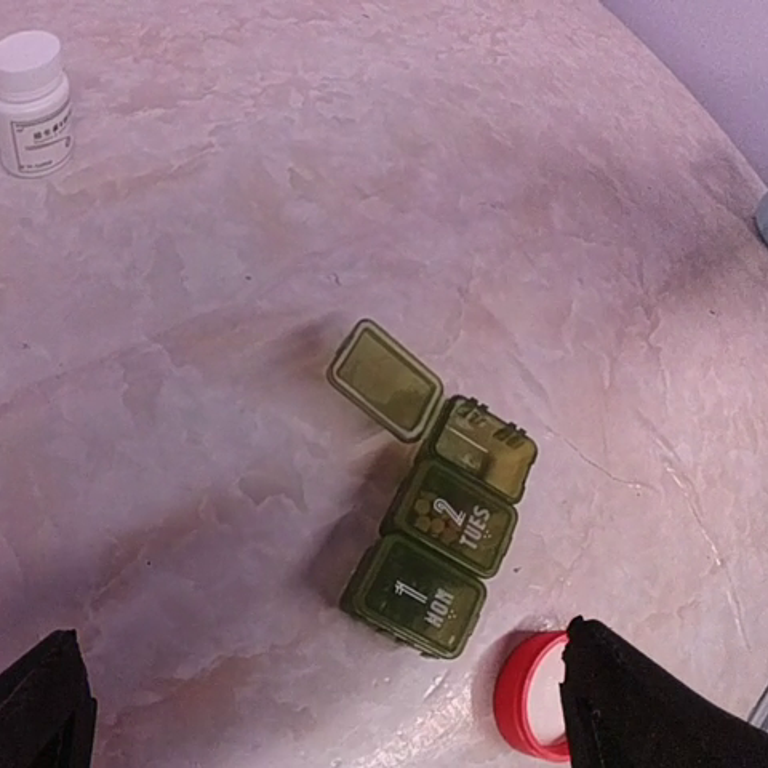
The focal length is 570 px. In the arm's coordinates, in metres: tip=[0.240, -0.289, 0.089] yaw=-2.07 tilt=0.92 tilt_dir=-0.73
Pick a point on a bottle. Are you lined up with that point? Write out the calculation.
Bottle: at (31, 92)
Where the gripper would land if it went straight down: (249, 650)
Error right in the picture ≈ -0.101 m
Error up in the picture ≈ 0.182 m
Picture right, in the arm's axes = (cos(yaw), sin(yaw)) = (cos(-2.07), sin(-2.07)) = (-0.479, -0.878)
Picture up, in the arm's axes = (-sin(yaw), cos(yaw)) = (0.878, -0.479)
Move = error right * picture right + error up * picture up = -0.101 * (-0.479, -0.878) + 0.182 * (0.878, -0.479) = (0.208, 0.002) m
New position = tip + move = (0.240, -0.289) + (0.208, 0.002) = (0.448, -0.287) m
Distance to move = sqrt(0.208^2 + 0.002^2) = 0.208 m
Lined up (within 0.02 m)? 0.208 >= 0.02, so no
